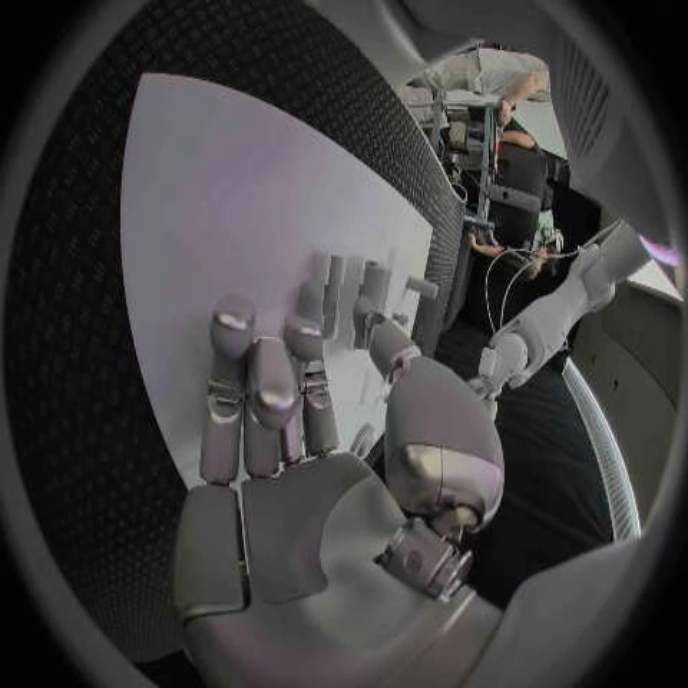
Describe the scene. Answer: A grey robotic hand with jointed fingers reaches over a pale, flat panel on a dark textured surface, with some grey parts near its fingertips. In the background are a jointed grey robot arm, cables, a metal frame and what looks like people. The view is round and distorted, with dark corners.
What depth does the camera see the spot at 293,227 at? Tell me briefly. Answer: Somewhere near 10.9 cm.
Tell me the distance from the viewpoint to the spot at 346,175. Tell me briefly. Answer: Estimated at 12.7 cm.
is the spot at 291,220 behind the spot at 228,240 depth-wise
Reply YES or NO. Answer: YES
Please report the distance between the lens and the board seen at 217,201. Tell me briefly. Answer: I'd estimate 7.2 cm.
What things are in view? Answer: A grey robotic hand, a pale flat panel, small grey parts, a dark textured surface, a jointed robot arm, white cables and a metal frame.
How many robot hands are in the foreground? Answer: One robot hand.
